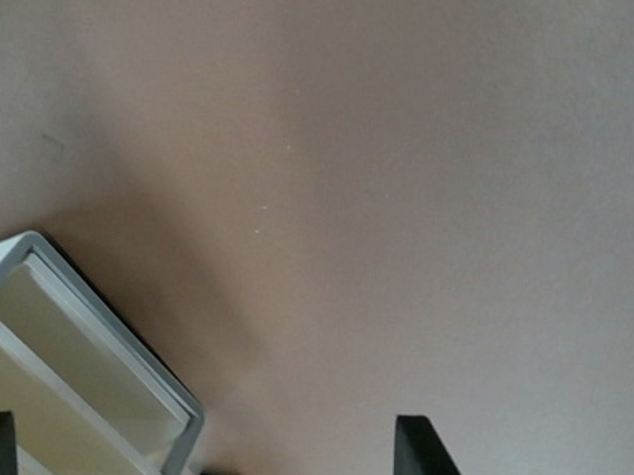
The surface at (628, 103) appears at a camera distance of thirty-three centimetres.
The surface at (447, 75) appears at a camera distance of thirty-five centimetres.
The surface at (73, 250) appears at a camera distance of fifty-seven centimetres.
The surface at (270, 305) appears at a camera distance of fifty-two centimetres.
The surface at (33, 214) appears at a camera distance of fifty-five centimetres.
